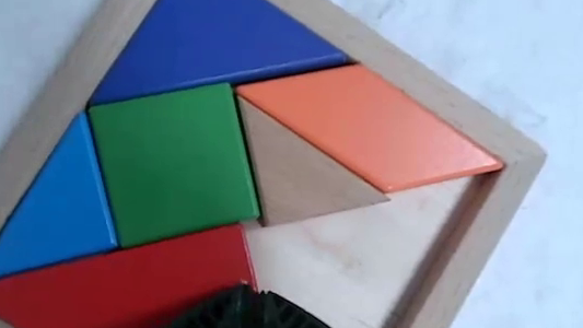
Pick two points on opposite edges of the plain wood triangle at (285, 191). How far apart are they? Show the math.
Real size ≈ 2.6 cm
Opposite edges: (264, 223), (315, 148)
Size in the image = √((315 − 264)² + (223 − 148)²) = 91 px
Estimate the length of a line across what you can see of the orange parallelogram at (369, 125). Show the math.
Real size ≈ 2.8 cm
Opposite edges: (343, 166), (395, 87)
Size in the image = √((395 − 343)² + (166 − 87)²) = 95 px
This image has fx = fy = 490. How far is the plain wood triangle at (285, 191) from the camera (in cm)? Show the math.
Depth = focal length × real size ÷ size in the image = 490 × 2.6 ÷ 91 = 14.0 cm
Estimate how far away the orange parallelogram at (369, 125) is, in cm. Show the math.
Depth = focal length × real size ÷ size in the image = 490 × 2.8 ÷ 95 = 14.4 cm
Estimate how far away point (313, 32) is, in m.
0.14
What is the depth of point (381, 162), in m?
0.14
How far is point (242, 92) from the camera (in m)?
0.14
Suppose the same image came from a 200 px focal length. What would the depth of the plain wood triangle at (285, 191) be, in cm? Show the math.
Depth = focal length × real size ÷ size in the image = 200 × 2.6 ÷ 91 = 5.7 cm
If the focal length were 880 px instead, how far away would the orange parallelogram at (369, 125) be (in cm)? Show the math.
Depth = focal length × real size ÷ size in the image = 880 × 2.8 ÷ 95 = 25.9 cm
